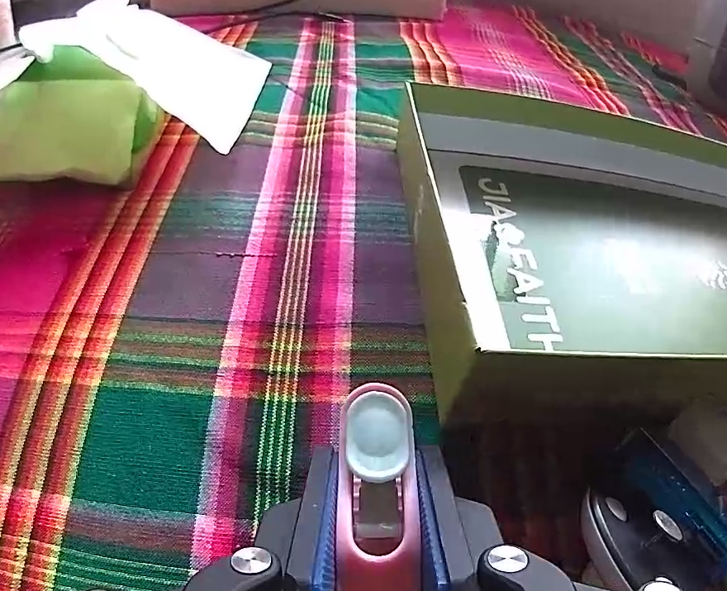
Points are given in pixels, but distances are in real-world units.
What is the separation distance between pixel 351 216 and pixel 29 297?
128mm

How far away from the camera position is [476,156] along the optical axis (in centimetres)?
23.4

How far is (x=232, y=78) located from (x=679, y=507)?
0.274 meters

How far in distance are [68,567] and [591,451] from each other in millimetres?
151

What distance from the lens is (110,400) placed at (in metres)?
0.135

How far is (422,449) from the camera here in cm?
11.3

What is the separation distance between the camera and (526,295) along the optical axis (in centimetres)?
17.4

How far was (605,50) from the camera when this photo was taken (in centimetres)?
42.8

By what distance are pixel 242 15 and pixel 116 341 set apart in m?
0.329

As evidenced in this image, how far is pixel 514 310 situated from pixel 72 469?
0.486ft

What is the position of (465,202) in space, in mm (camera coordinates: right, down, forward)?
(42, -39, 208)

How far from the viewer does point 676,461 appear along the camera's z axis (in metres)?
0.118

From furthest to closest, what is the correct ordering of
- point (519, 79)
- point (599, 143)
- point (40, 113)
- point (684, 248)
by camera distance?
point (519, 79), point (599, 143), point (684, 248), point (40, 113)

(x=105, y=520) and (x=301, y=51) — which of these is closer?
(x=105, y=520)

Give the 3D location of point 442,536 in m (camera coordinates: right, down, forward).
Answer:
(0.014, 0.041, 0.080)

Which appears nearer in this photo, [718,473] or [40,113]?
[718,473]

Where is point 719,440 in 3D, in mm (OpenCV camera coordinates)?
(109, 42, 123)

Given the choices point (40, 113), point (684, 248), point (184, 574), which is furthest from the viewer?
point (684, 248)

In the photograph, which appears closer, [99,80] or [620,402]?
[620,402]

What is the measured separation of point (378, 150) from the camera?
231mm

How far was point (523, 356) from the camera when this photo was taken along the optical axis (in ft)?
0.370

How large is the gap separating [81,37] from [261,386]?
16.5 centimetres

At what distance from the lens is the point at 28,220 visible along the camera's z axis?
0.608 ft
